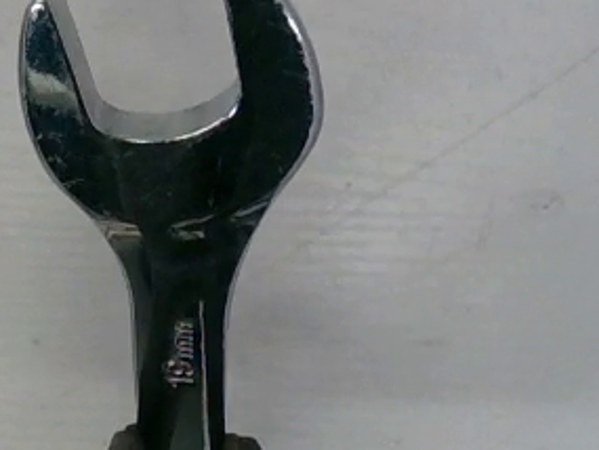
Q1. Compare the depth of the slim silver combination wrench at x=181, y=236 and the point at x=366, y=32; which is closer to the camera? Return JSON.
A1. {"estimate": "slim silver combination wrench at x=181, y=236"}

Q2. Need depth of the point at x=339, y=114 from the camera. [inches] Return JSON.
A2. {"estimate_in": 6.2}

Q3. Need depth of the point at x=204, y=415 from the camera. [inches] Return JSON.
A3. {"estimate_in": 5.1}

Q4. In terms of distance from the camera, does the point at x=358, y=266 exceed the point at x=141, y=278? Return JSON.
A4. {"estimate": true}

